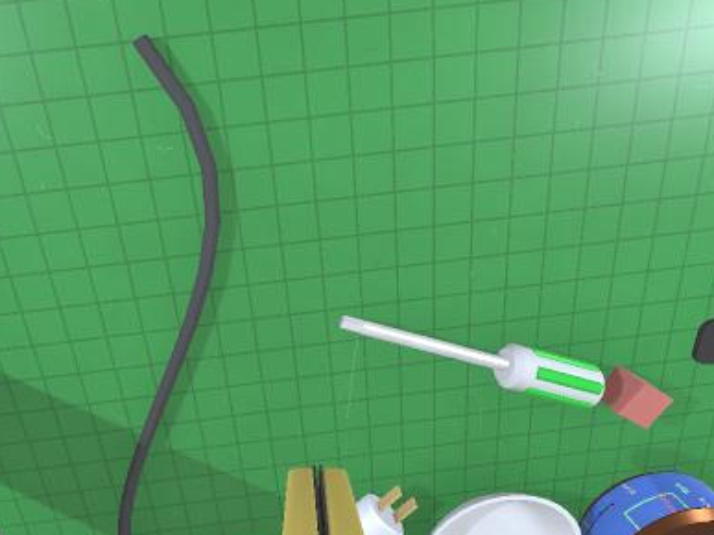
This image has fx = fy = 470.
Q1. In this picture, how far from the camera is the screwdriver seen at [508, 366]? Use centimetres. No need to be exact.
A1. 24 cm.

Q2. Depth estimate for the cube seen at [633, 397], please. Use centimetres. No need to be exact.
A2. 25 cm.

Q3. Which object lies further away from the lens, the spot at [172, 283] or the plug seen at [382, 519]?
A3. The plug seen at [382, 519].

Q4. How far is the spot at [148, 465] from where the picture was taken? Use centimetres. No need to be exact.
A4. 23 cm.

